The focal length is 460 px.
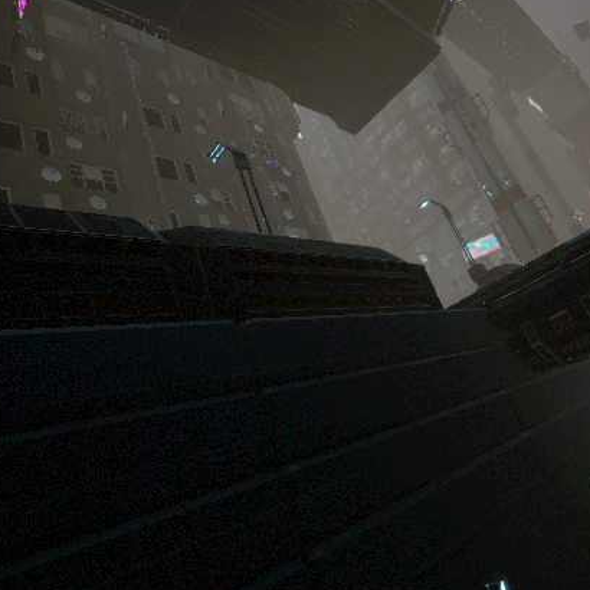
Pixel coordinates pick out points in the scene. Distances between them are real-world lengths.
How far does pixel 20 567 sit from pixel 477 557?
239 inches

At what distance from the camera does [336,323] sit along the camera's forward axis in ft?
23.2

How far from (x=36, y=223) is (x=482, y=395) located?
821cm

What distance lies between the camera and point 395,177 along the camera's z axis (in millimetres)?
60690

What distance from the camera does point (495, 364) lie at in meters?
9.65

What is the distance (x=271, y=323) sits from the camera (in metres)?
6.27

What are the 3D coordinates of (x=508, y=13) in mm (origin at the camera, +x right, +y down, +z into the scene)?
(20135, -26428, 41309)

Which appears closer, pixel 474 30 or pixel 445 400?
pixel 445 400

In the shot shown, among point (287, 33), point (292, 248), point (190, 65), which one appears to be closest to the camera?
point (292, 248)

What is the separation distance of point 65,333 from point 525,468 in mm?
8100

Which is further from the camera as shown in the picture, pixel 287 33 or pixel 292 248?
pixel 287 33

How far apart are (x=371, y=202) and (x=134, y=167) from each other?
47120mm

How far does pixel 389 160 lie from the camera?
6135 centimetres

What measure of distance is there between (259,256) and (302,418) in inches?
110

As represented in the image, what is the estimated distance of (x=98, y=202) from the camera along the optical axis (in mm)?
19395

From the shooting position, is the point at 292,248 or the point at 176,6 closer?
the point at 292,248

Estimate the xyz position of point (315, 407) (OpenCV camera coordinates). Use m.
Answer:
(0.29, 1.47, 6.04)

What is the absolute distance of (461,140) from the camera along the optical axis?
32851 millimetres

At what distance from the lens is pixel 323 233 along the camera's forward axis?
28243 mm

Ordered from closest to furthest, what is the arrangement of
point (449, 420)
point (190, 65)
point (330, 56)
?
point (449, 420)
point (330, 56)
point (190, 65)

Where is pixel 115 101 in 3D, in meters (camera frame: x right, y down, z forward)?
(-8.41, -9.20, 22.20)

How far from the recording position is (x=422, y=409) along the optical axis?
7472 millimetres

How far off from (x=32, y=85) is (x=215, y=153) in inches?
403
